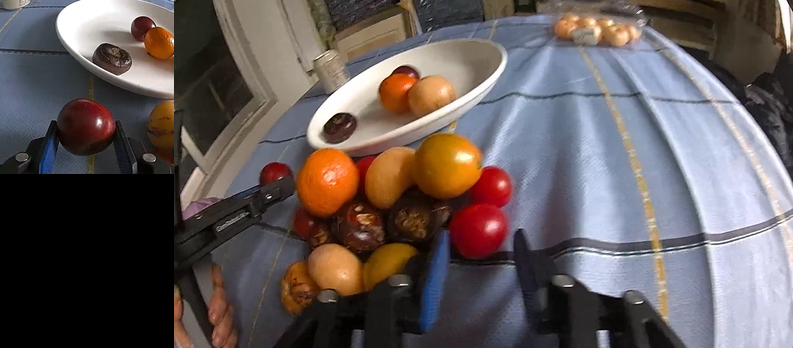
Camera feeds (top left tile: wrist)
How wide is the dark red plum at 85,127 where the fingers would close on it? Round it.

4cm

